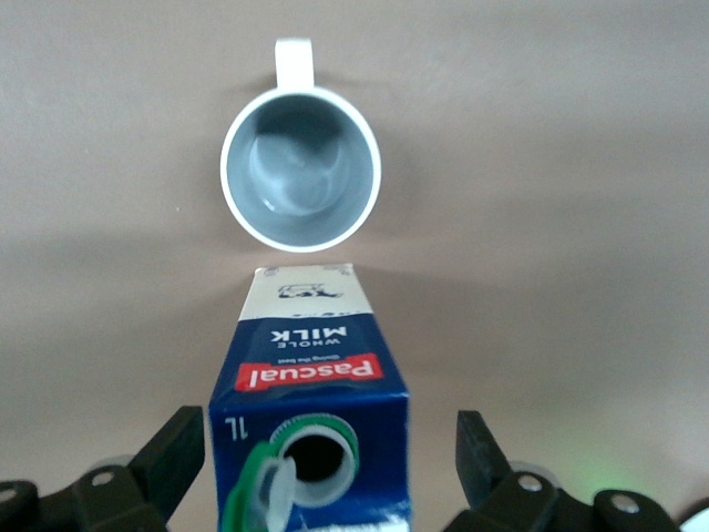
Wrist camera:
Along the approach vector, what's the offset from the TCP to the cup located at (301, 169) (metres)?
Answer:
Still 0.158 metres.
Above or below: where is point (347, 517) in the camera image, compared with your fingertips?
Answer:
Point (347, 517) appears below the fingertips in the camera image.
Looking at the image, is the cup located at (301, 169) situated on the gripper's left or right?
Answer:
From what I can see, left.
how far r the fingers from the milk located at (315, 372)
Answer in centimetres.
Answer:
I'd put it at 3.1 centimetres.
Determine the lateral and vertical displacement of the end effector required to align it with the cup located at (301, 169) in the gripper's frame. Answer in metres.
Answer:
Move the gripper 0.031 metres to the left and 0.122 metres up.
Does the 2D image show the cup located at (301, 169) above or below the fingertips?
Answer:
In the 2D image, the cup located at (301, 169) is above the fingertips.
